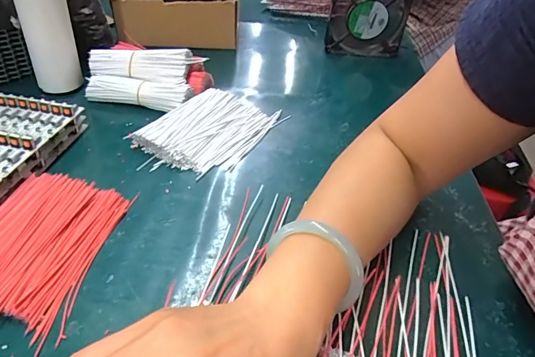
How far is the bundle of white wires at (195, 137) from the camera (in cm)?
48.4
